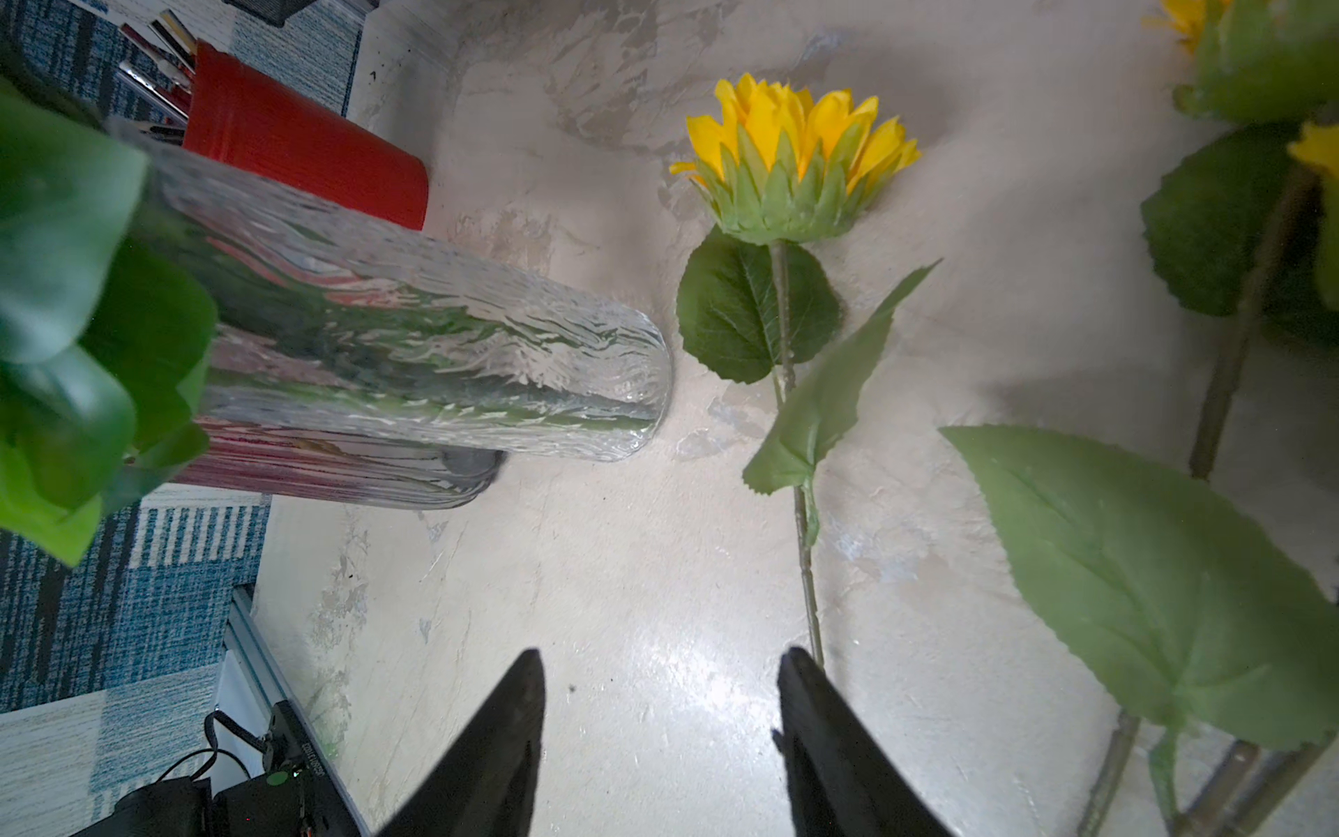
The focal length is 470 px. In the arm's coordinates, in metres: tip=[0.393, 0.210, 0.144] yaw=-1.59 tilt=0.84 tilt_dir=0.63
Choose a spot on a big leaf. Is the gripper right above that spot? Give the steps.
Big leaf: at (1160, 582)
Going straight down, the gripper lands at: (834, 590)
Offset right in the picture ≈ 0.092 m
Offset up in the picture ≈ 0.015 m
Picture right, in the arm's axes = (cos(yaw), sin(yaw)) = (cos(-1.59), sin(-1.59)) = (-0.019, -1.000)
Picture up, in the arm's axes = (-sin(yaw), cos(yaw)) = (1.000, -0.019)
Move = offset right × picture right + offset up × picture up = 0.092 × (-0.019, -1.000) + 0.015 × (1.000, -0.019) = (0.013, -0.092) m
Target = tip + move = (0.393, 0.210) + (0.013, -0.092) = (0.406, 0.118) m
Length of the move = √(0.013² + (-0.092)²) = 0.093 m
Lined up (within 0.02 m)? 0.093 ≥ 0.02, so no
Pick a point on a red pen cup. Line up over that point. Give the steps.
Red pen cup: at (258, 126)
Going straight down, the gripper lands at: (834, 590)
Offset right in the picture ≈ -0.353 m
Offset up in the picture ≈ 0.278 m
Picture right, in the arm's axes = (cos(yaw), sin(yaw)) = (cos(-1.59), sin(-1.59)) = (-0.019, -1.000)
Picture up, in the arm's axes = (-sin(yaw), cos(yaw)) = (1.000, -0.019)
Move = offset right × picture right + offset up × picture up = -0.353 × (-0.019, -1.000) + 0.278 × (1.000, -0.019) = (0.285, 0.348) m
Target = tip + move = (0.393, 0.210) + (0.285, 0.348) = (0.678, 0.558) m
Length of the move = √(0.285² + 0.348²) = 0.450 m
Lined up already (within 0.02 m)? 0.450 ≥ 0.02, so no
